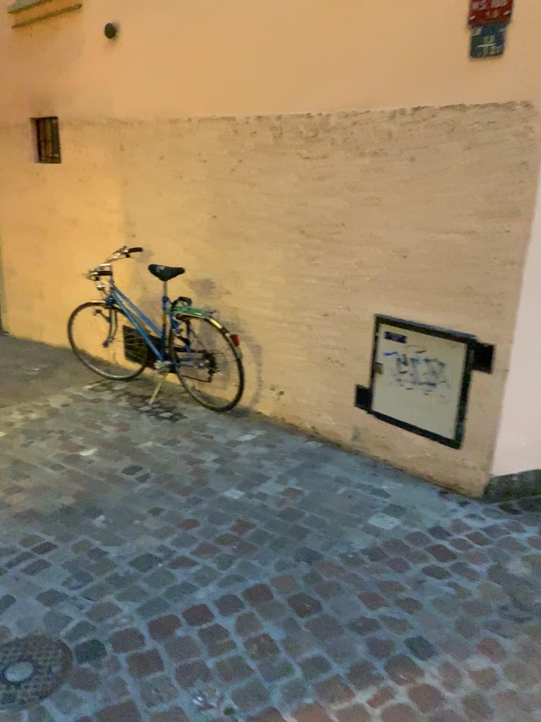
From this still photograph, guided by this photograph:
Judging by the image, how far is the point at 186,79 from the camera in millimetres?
3719

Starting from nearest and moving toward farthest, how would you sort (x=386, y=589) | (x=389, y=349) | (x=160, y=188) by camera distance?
(x=386, y=589), (x=389, y=349), (x=160, y=188)

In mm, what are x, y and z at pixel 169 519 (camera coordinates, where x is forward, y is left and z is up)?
(2557, 427, -705)

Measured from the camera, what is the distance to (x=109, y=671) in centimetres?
171

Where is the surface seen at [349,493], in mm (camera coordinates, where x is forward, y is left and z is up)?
(2787, -371, -651)

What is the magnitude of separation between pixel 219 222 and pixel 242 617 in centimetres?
246

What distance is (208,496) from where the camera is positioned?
9.06 ft

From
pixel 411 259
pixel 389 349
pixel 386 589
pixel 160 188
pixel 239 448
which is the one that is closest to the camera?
pixel 386 589

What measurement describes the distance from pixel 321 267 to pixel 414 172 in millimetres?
731

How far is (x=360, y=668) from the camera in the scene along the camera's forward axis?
176 centimetres

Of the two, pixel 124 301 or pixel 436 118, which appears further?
pixel 124 301

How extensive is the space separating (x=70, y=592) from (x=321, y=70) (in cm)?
255

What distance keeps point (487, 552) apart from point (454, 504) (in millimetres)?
362

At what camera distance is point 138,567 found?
2203mm

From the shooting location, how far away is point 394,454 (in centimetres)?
305

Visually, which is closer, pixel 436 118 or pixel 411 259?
pixel 436 118

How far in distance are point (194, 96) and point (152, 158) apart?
61 cm

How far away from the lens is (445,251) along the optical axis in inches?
104

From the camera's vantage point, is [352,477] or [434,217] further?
[352,477]

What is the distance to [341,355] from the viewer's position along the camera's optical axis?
3227 millimetres

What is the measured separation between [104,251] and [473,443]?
10.9 feet

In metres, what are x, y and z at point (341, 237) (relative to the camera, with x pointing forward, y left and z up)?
(3.06, -0.36, 0.59)

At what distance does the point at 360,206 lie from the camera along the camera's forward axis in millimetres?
2936
